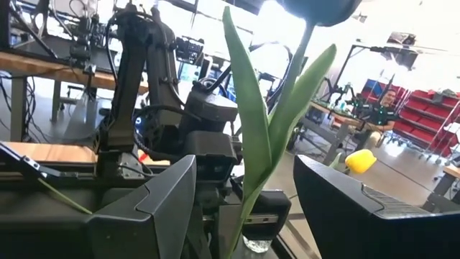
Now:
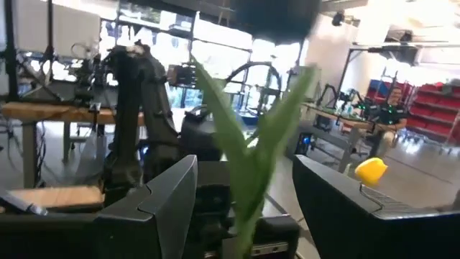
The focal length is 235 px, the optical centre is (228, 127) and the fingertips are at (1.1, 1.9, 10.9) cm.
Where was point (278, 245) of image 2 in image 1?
[269, 217]
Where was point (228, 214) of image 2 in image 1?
[226, 184]
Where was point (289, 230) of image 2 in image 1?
[281, 205]
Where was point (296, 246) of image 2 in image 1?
[284, 219]
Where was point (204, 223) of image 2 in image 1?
[202, 189]
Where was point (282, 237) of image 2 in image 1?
[273, 210]
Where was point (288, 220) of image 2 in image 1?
[281, 195]
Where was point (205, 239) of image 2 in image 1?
[202, 204]
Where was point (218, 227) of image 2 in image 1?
[216, 195]
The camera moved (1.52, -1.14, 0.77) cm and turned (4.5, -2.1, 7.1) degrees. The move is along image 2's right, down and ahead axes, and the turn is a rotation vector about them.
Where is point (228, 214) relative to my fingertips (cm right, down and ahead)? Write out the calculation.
In image 1: (226, 184)
Lens distortion: small
With the camera's turn undone = (226, 184) rotated by (-4.5, 2.1, -7.1) degrees = (243, 203)
Parallax in x = 243 - 228 = 15 px
Pixels from centre = 243 - 228 = 15 px
Depth = (focal length * move right - pixels from centre * move ahead) / parallax = (235 * 1.52 - 15 * 0.77) / 15 = (357.2 - 11.55) / 15 = 345.65 / 15 = 23.0 cm
Right of the camera = (x - centre x) * depth / focal length = (228 - 228) * 23.0 / 235 = 0.0 cm
Down from the camera = (y - centre y) * depth / focal length = (214 - 127) * 23.0 / 235 = 8.5 cm
Offset = (right, down, depth) - fingertips = (0.0, 8.5, 23.0) - (1.1, 1.9, 10.9) = (-1.1, 6.6, 12.1) cm
Is that point where the fingertips would close? no
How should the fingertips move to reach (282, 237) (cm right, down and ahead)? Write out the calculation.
In image 1: (273, 210)
Lens distortion: small
With the camera's turn undone = (273, 210) rotated by (-4.5, 2.1, -7.1) degrees = (295, 225)
Parallax in x = 295 - 282 = 13 px
Pixels from centre = 295 - 228 = 67 px
Depth = (focal length * move right - pixels from centre * move ahead) / parallax = (235 * 1.52 - 67 * 0.77) / 13 = (357.2 - 51.59) / 13 = 305.61 / 13 = 23.5 cm
Right of the camera = (x - centre x) * depth / focal length = (282 - 228) * 23.5 / 235 = 5.4 cm
Down from the camera = (y - centre y) * depth / focal length = (237 - 127) * 23.5 / 235 = 11.0 cm
Offset = (right, down, depth) - fingertips = (5.4, 11.0, 23.5) - (1.1, 1.9, 10.9) = (4.3, 9.1, 12.6) cm
Is that point where the fingertips would close? no
